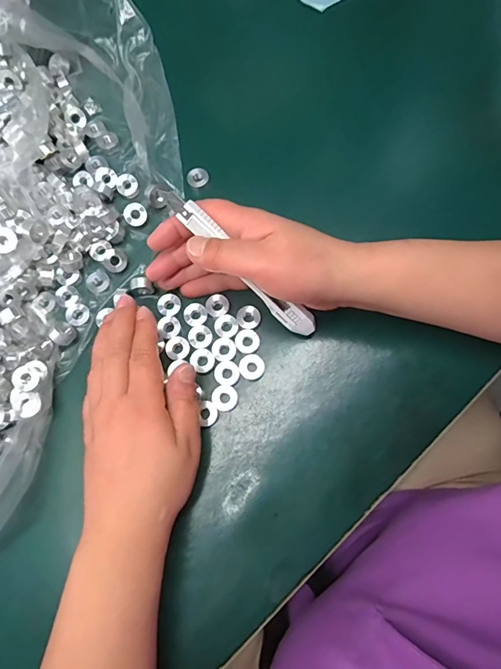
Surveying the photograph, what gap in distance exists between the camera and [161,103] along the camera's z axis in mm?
348

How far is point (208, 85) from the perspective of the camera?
688 millimetres

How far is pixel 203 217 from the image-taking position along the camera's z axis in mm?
269

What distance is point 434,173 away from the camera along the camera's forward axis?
59.0 centimetres

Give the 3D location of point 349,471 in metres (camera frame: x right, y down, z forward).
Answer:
(0.069, 0.095, 0.288)

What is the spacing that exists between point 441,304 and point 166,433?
0.19 metres

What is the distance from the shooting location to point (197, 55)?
0.65 metres

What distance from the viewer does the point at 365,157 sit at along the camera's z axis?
2.144 ft

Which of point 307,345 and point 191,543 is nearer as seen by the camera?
point 191,543

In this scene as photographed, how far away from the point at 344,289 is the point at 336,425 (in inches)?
3.95

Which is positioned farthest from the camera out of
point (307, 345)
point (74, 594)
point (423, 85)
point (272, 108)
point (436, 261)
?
point (272, 108)

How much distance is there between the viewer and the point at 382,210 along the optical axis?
69.5cm

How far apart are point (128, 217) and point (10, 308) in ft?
0.37

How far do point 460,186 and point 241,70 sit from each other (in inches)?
15.09

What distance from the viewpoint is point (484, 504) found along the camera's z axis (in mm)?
264

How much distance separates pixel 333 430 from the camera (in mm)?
296

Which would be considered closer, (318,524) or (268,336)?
(318,524)

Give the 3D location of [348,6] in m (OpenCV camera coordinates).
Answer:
(0.124, -0.413, 0.521)

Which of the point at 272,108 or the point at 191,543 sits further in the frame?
the point at 272,108

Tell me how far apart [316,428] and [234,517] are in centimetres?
8.3

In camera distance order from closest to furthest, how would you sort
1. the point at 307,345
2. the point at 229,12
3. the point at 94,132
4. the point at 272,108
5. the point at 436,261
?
1. the point at 436,261
2. the point at 307,345
3. the point at 94,132
4. the point at 229,12
5. the point at 272,108

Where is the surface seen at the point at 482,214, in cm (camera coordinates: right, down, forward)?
(32.3, -16.6, 57.5)

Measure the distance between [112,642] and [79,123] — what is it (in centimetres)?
38.3
